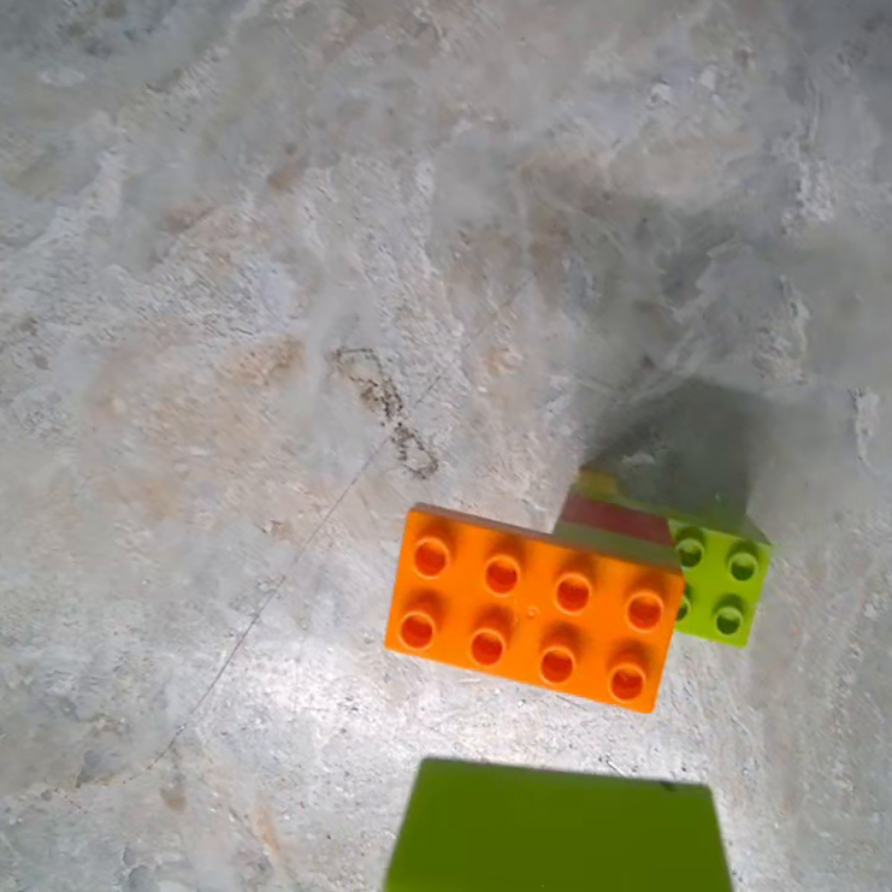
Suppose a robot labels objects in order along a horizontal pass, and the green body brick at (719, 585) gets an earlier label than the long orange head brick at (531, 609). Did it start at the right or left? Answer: right
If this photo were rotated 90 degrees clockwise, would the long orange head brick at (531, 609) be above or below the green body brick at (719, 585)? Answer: above
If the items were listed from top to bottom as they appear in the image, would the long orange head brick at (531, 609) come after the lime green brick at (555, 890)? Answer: no
